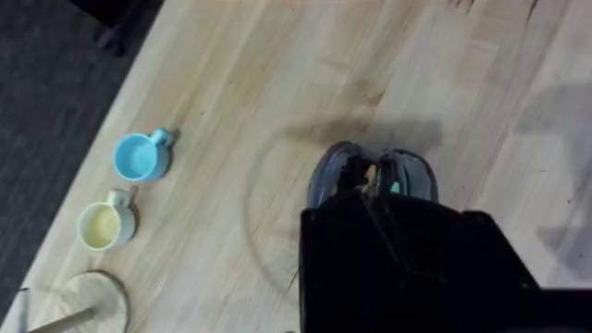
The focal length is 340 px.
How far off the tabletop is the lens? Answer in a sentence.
The lens's height over the tabletop is 38.9cm.

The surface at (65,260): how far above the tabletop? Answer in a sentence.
Measured up from the tabletop, the surface at (65,260) is at 0.0cm.

